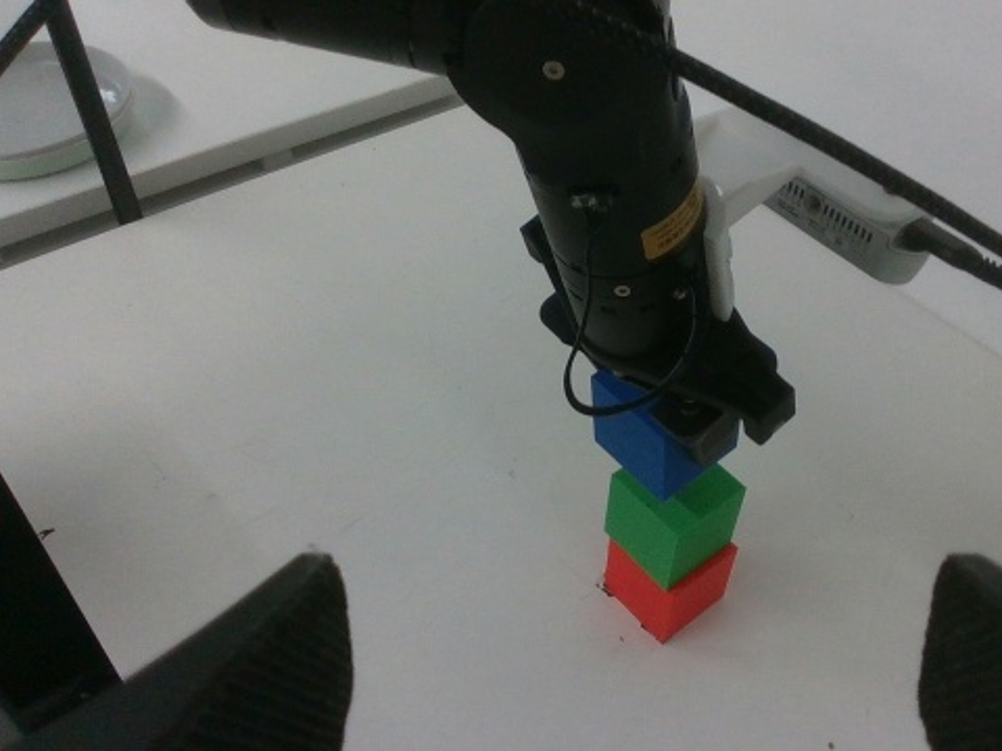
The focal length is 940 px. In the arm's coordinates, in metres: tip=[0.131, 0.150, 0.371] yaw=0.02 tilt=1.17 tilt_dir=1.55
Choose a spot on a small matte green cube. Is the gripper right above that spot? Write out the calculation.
Small matte green cube: pixel (677, 530)
Where the gripper would land: below the picture
Offset right in the picture ≈ 0.060 m
Offset up in the picture ≈ 0.215 m
Picture right, in the arm's axes = (cos(yaw), sin(yaw)) = (cos(0.02), sin(0.02)) = (1.000, 0.020)
Picture up, in the arm's axes = (-sin(yaw), cos(yaw)) = (-0.020, 1.000)
Move = offset right × picture right + offset up × picture up = 0.060 × (1.000, 0.020) + 0.215 × (-0.020, 1.000) = (0.056, 0.216) m
New position = tip + move = (0.131, 0.150) + (0.056, 0.216) = (0.187, 0.366) m
Length of the move = √(0.056² + 0.216²) = 0.223 m
Lined up (within 0.02 m)? 0.223 ≥ 0.02, so no
